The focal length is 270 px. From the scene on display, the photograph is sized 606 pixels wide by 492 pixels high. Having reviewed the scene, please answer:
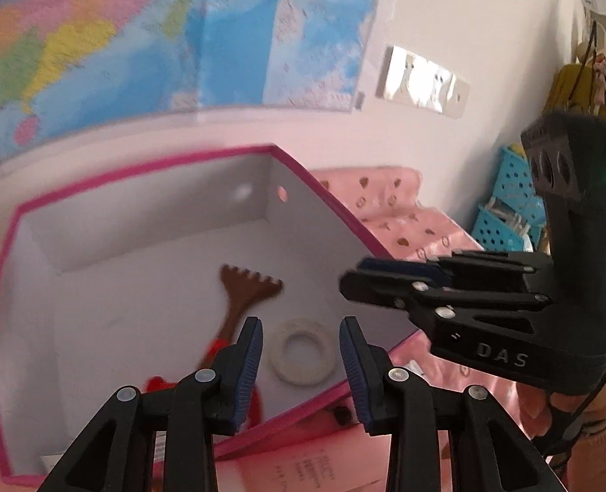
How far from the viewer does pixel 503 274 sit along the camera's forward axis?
0.126 metres

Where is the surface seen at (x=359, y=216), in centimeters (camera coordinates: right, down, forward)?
(9.3, -4.9, 43.7)

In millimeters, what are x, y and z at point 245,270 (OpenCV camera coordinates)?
(-58, 25, 269)

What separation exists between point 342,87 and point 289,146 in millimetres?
109

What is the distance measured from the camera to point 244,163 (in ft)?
0.916

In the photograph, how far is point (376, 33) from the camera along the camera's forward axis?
26.7cm

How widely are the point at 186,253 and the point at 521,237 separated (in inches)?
34.82

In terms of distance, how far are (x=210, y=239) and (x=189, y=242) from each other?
26 mm

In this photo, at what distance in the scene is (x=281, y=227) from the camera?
0.321 meters

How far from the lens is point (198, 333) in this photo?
0.724 feet

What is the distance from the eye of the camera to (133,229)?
24.9 centimetres

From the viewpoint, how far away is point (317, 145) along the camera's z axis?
14.01 inches

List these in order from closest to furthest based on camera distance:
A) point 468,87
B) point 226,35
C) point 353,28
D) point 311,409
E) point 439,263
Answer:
point 311,409 → point 439,263 → point 226,35 → point 353,28 → point 468,87

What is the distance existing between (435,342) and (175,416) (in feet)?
0.298

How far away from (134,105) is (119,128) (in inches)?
1.11

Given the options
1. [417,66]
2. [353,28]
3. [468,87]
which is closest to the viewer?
[353,28]

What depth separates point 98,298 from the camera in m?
0.216

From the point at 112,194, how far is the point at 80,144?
7.4cm

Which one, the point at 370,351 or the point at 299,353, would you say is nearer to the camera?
the point at 370,351

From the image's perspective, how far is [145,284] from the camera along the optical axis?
24.4 centimetres

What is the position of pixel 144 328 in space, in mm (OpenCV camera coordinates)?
(-146, 75, 211)

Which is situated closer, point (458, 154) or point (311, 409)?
point (311, 409)

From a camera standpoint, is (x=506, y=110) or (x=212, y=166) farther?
(x=506, y=110)
